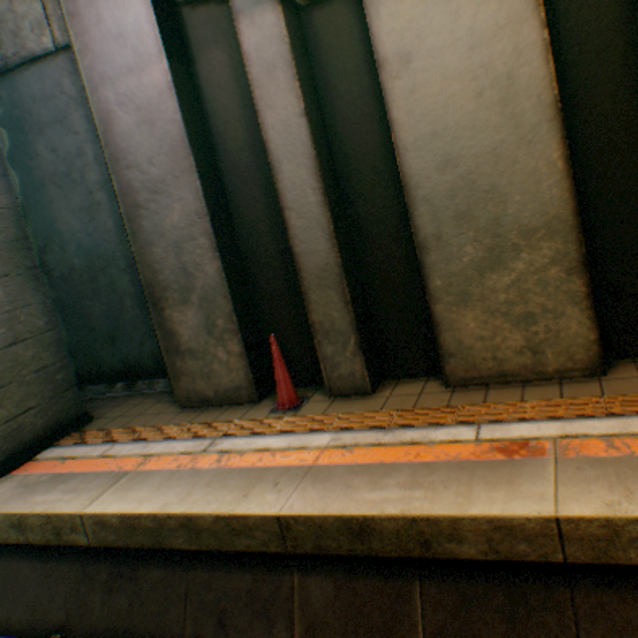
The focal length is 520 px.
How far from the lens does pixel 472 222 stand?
4726 mm

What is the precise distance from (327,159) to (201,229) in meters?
1.67

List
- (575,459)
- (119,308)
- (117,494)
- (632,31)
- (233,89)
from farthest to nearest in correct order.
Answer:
(119,308), (233,89), (117,494), (632,31), (575,459)

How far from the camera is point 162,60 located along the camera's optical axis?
5503mm

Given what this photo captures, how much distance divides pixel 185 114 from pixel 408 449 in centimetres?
419

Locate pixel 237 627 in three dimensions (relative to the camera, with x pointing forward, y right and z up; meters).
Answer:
(4.48, -0.59, -2.34)

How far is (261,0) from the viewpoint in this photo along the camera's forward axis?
4842mm

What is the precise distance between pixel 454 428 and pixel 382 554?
1212mm

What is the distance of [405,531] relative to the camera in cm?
377

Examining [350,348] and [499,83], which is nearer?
[499,83]

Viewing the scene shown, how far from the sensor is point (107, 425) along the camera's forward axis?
711cm

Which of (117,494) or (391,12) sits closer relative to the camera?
(391,12)

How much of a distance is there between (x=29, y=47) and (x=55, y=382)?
4545 mm

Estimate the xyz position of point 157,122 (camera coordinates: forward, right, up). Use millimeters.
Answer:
(5771, -1766, 2218)

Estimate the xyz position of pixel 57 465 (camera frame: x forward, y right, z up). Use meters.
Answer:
(6.30, -2.79, -1.53)

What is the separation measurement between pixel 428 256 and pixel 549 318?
4.23ft

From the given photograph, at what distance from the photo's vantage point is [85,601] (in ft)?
17.2

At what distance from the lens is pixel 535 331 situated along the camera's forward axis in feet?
15.8

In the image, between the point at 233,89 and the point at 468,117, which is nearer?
the point at 468,117

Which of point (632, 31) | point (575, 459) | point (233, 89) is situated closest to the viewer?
point (575, 459)

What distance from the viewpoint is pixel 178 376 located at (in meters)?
6.81

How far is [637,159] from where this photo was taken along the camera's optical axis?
426cm

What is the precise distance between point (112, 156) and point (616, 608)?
6.33 metres
